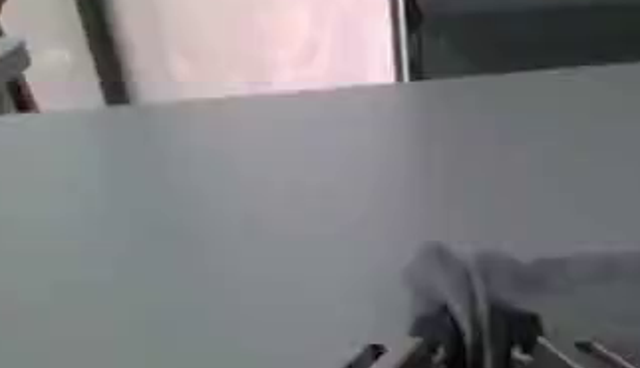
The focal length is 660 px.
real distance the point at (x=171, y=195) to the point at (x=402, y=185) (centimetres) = 10.4
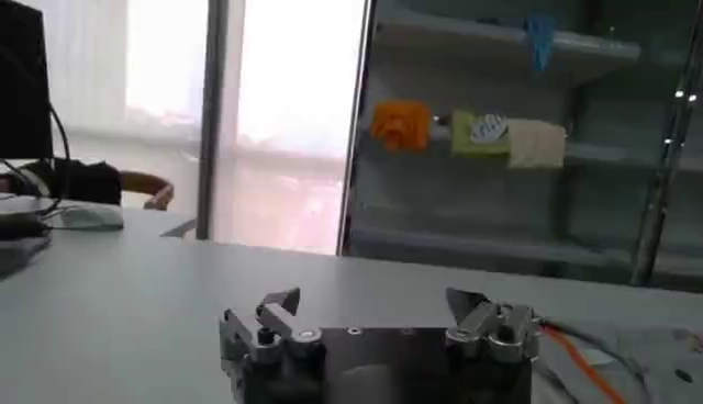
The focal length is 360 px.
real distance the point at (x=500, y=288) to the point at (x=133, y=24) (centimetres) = 194.3
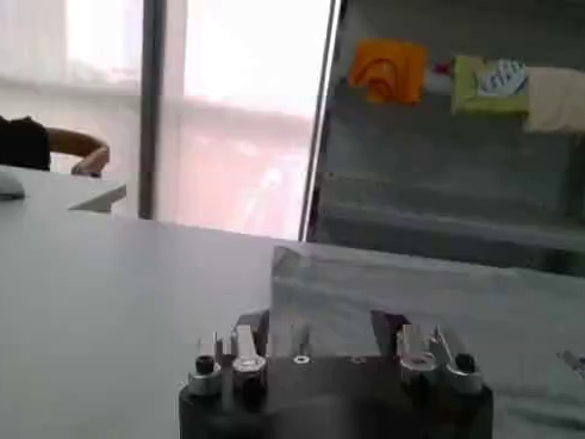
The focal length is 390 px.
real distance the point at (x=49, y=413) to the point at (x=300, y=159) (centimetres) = 143.9
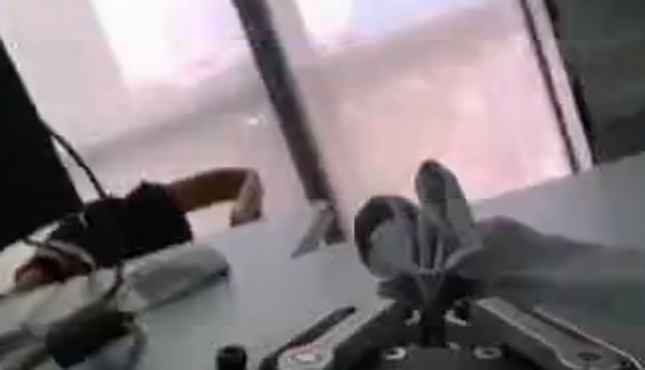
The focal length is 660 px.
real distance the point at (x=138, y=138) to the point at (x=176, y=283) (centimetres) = 135.7
